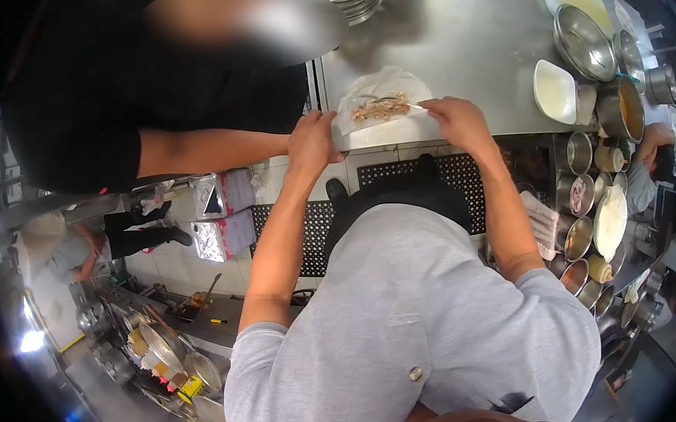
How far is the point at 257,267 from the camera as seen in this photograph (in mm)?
366

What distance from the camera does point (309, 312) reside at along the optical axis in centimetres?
25.4

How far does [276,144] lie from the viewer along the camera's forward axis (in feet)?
1.635

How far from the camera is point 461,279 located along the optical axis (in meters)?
0.225

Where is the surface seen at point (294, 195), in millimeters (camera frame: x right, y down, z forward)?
(-70, -24, 383)

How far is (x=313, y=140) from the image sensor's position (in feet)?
1.230

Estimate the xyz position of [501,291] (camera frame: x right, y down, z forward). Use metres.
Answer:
(0.162, 0.086, 0.191)

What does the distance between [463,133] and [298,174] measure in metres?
0.269

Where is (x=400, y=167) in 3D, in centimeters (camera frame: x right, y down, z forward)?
(34.9, -24.2, 129.4)

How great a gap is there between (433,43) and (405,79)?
0.123 metres

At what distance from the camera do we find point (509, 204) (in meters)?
0.311

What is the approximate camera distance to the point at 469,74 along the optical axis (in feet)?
1.357

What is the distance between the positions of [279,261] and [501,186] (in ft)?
1.213

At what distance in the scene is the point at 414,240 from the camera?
12.76 inches

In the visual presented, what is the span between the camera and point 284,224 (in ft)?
1.240
